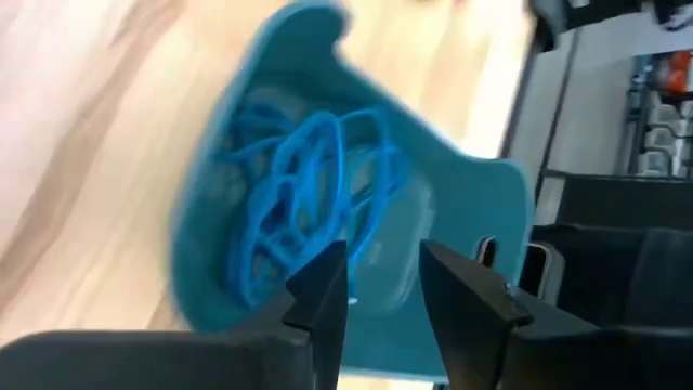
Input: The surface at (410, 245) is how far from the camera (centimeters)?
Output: I'd estimate 20.5 cm.
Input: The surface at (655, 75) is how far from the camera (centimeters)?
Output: I'd estimate 261.1 cm.
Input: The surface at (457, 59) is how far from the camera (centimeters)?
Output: I'd estimate 22.7 cm.
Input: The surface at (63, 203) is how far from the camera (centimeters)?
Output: I'd estimate 11.2 cm.
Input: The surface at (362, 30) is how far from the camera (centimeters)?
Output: I'd estimate 18.0 cm.
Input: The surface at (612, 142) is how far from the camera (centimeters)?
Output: I'd estimate 258.1 cm.
